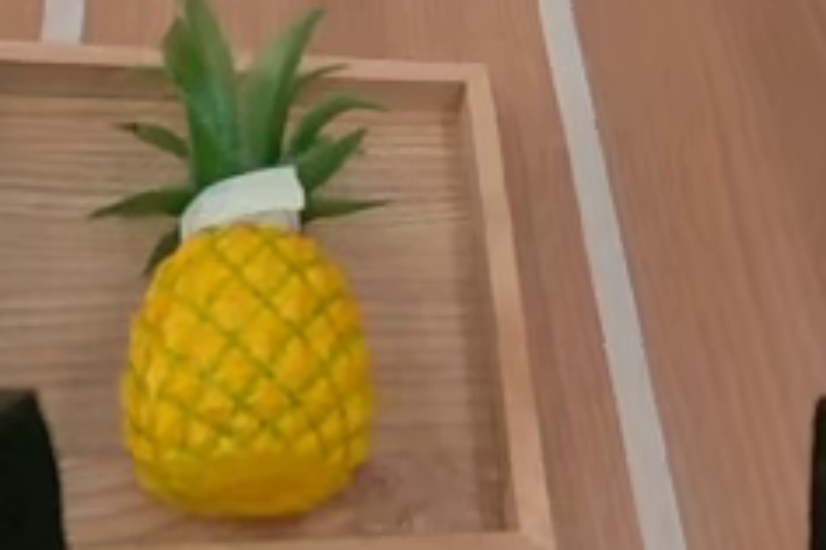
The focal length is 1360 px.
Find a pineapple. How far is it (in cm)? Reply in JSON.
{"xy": [250, 362], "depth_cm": 29.7}
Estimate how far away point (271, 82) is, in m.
0.359
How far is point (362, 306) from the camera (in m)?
0.378
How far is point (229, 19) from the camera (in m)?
0.447
